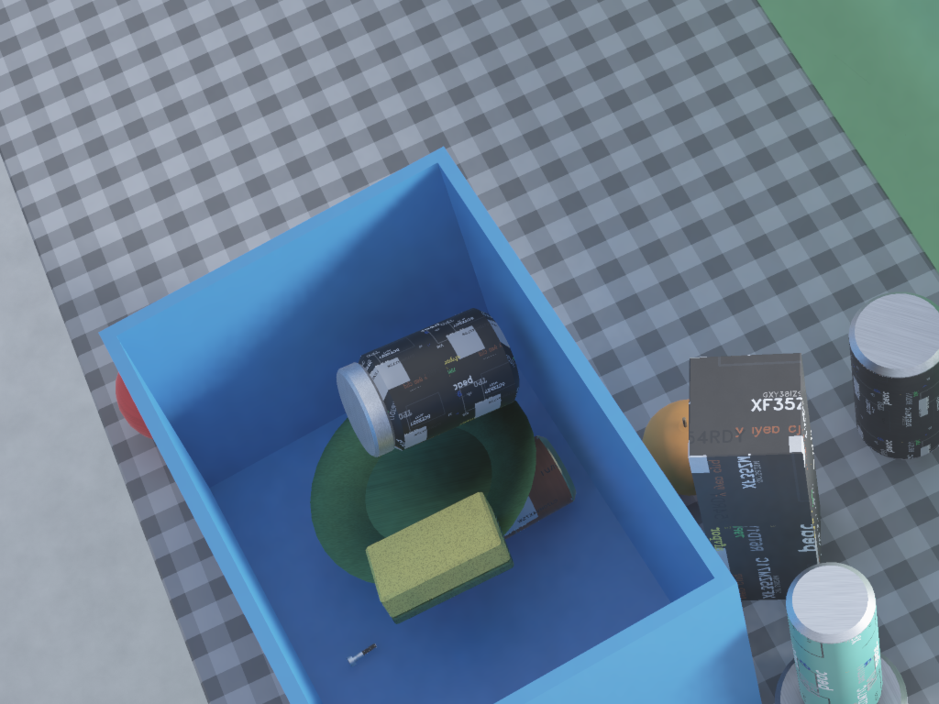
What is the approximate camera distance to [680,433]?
5.123 feet

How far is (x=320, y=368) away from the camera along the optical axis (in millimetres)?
1632

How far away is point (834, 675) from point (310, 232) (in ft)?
1.459

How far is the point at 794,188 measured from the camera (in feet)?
5.648

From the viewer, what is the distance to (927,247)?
201.1cm

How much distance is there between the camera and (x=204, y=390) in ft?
5.206

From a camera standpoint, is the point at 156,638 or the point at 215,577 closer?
the point at 215,577

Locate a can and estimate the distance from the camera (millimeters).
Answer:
(897, 374), 1488 millimeters

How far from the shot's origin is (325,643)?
159.6 cm

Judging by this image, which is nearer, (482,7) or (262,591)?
(262,591)

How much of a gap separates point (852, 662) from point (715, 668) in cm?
8.3

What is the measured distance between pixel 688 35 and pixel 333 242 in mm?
428

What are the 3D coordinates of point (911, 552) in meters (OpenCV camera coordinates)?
(0.301, 0.136, 1.552)

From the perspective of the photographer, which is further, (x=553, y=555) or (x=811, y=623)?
(x=553, y=555)

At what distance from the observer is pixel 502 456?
5.118ft

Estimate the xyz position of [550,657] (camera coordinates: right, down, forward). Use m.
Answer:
(0.055, 0.209, 1.558)

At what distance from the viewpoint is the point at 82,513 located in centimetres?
281.0

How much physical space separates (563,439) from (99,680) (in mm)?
1203
